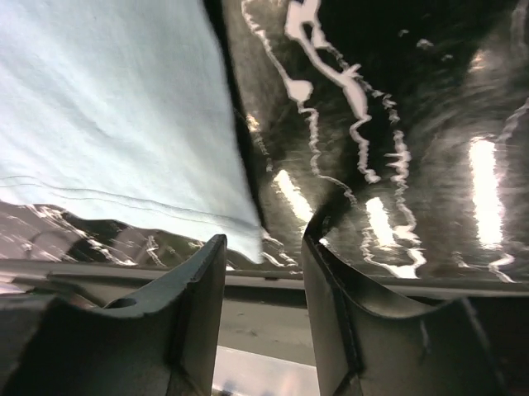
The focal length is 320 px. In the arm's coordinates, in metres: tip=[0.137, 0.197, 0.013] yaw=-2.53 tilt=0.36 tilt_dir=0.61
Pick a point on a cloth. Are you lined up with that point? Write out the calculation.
Cloth: at (116, 115)
Where the gripper would land: (270, 230)
Gap right in the picture ~ -0.063 m
Gap up in the picture ~ 0.053 m
Picture right, in the arm's axes = (cos(yaw), sin(yaw)) = (cos(-2.53), sin(-2.53)) = (-0.819, -0.574)
Picture up, in the arm's axes = (-sin(yaw), cos(yaw)) = (0.574, -0.819)
Move = gap right * picture right + gap up * picture up = -0.063 * (-0.819, -0.574) + 0.053 * (0.574, -0.819) = (0.082, -0.007) m
Target = tip + move = (0.137, 0.197) + (0.082, -0.007) = (0.219, 0.190) m
Distance to move = sqrt(0.082**2 + (-0.007)**2) = 0.082 m
Lined up (within 0.02 m)? 0.082 >= 0.02, so no
